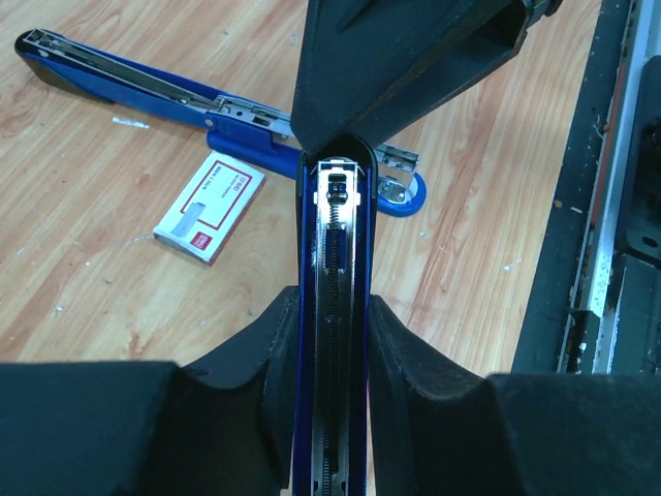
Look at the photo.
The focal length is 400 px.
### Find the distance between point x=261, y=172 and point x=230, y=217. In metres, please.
0.045 metres

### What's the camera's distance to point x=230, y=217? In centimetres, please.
24.8 centimetres

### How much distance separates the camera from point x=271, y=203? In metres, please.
0.267 metres

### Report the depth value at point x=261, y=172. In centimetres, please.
27.5 centimetres

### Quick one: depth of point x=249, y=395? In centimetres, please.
5.3 centimetres

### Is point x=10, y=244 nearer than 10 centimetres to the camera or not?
No

